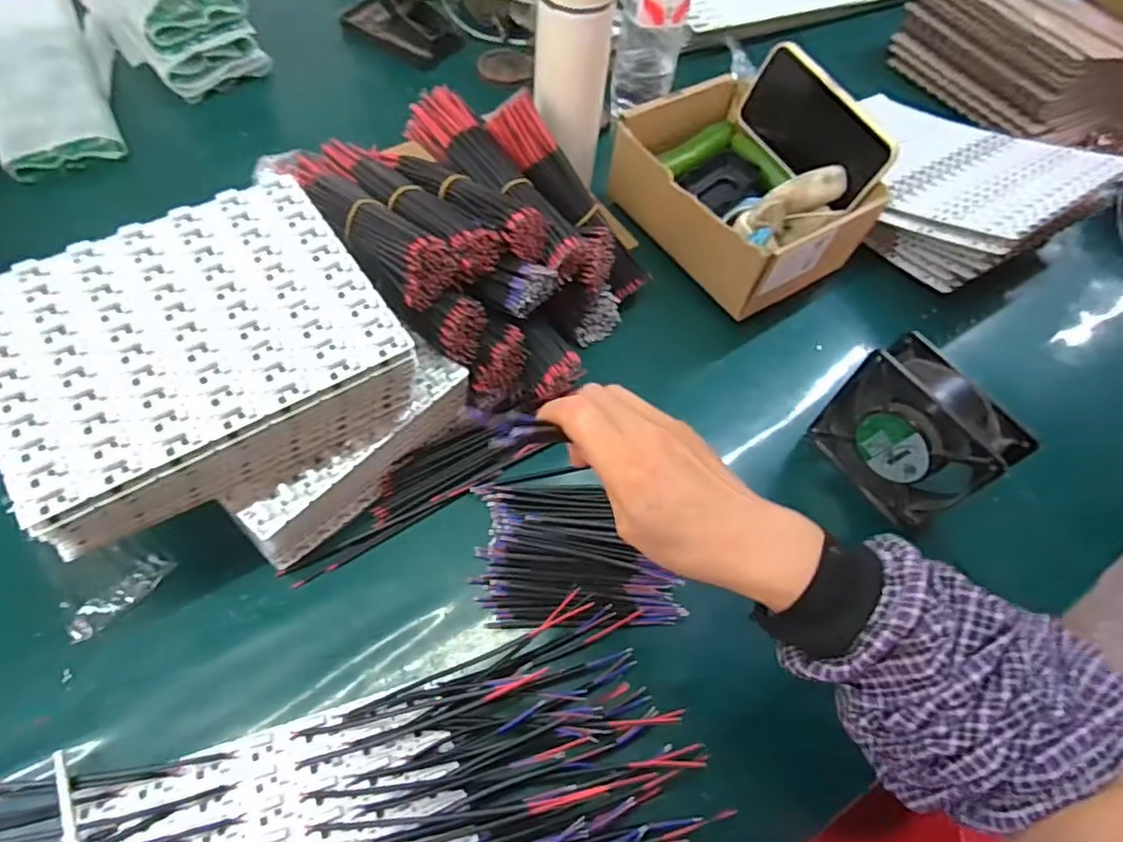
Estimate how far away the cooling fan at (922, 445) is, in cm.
48.9
